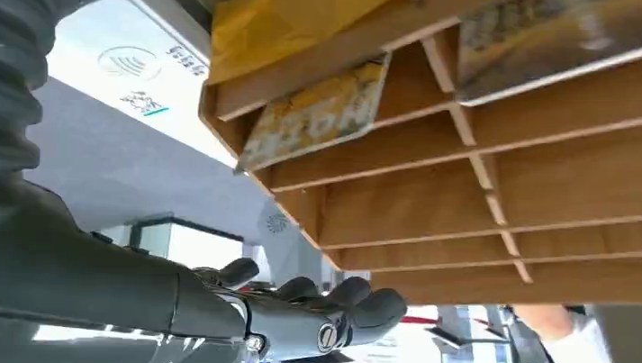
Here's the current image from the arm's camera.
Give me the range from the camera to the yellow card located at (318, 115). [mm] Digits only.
132
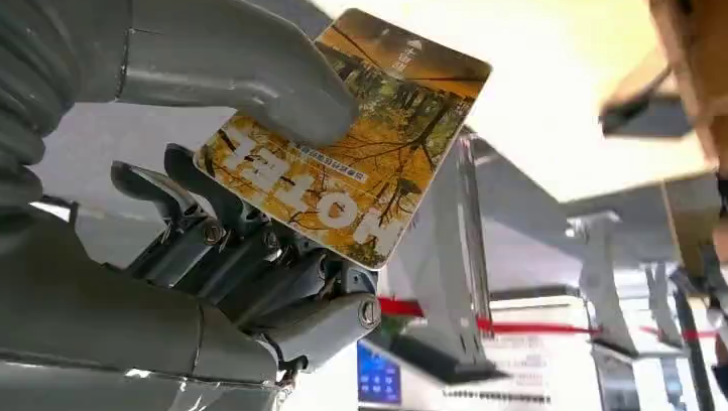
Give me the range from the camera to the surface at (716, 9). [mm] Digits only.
164
